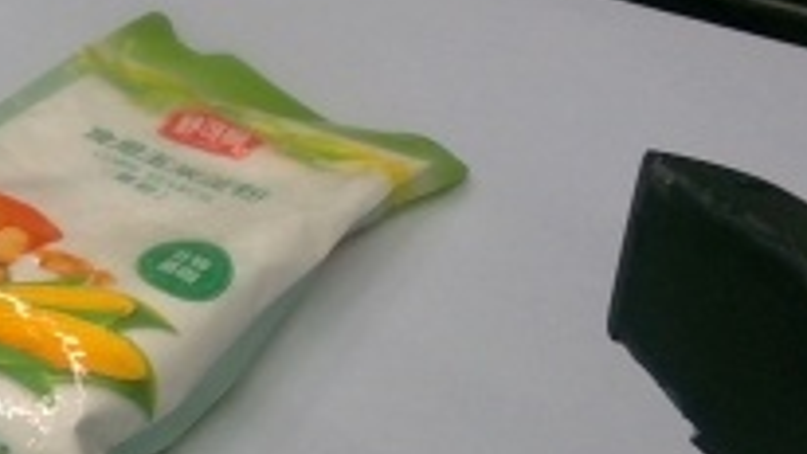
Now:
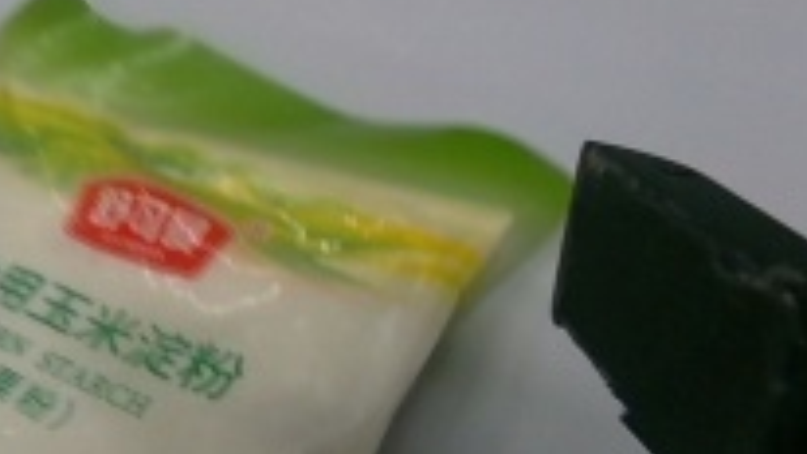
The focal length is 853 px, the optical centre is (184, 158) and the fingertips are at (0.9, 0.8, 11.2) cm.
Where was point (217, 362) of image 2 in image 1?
[252, 190]
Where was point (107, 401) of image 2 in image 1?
[188, 194]
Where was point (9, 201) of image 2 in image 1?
[122, 114]
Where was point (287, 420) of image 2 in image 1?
[288, 216]
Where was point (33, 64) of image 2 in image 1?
[139, 52]
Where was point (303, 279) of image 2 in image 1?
[303, 167]
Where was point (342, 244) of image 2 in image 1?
[328, 156]
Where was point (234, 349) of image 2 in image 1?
[262, 187]
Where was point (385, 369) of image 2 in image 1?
[348, 203]
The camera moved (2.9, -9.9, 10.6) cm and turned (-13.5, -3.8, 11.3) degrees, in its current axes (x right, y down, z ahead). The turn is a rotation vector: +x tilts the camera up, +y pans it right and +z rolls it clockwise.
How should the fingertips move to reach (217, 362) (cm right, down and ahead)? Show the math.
Match in image 1: (252, 190)
Lens distortion: small
With the camera's turn undone = (252, 190) rotated by (13.5, 3.8, -11.3) degrees = (296, -33)
Shift in y = -33 - 362 = -395 px
Pixels from centre = -33 - 158 = -191 px
Depth = (focal length × move down - pixels from centre × move ahead) / shift = (853 × (-9.9) - (-191) × 10.6) / (-395) = (-8444.7 - (-2024.6)) / (-395) = -6420.1 / (-395) = 16.3 cm
Right of the camera = (x - centre x) × depth / focal length = (217 - 184) × 16.3 / 853 = 0.6 cm
Down from the camera = (y - centre y) × depth / focal length = (362 - 158) × 16.3 / 853 = 3.9 cm
From the fingertips = (right, down, depth) - fingertips = (0.6, 3.9, 16.3) - (0.9, 0.8, 11.2) = (-0.3, 3.1, 5.1) cm
Between the fingers? no
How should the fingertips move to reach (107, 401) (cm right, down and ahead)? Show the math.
Match in image 1: (188, 194)
Lens distortion: small
With the camera's turn undone = (188, 194) rotated by (13.5, 3.8, -11.3) degrees = (232, -15)
Shift in y = -15 - 401 = -416 px
Pixels from centre = -15 - 158 = -173 px
Depth = (focal length × move down - pixels from centre × move ahead) / shift = (853 × (-9.9) - (-173) × 10.6) / (-416) = (-8444.7 - (-1833.8)) / (-416) = -6610.9 / (-416) = 15.9 cm
Right of the camera = (x - centre x) × depth / focal length = (107 - 184) × 15.9 / 853 = -1.4 cm
Down from the camera = (y - centre y) × depth / focal length = (401 - 158) × 15.9 / 853 = 4.5 cm
From the fingertips = (right, down, depth) - fingertips = (-1.4, 4.5, 15.9) - (0.9, 0.8, 11.2) = (-2.3, 3.7, 4.7) cm
Between the fingers? no
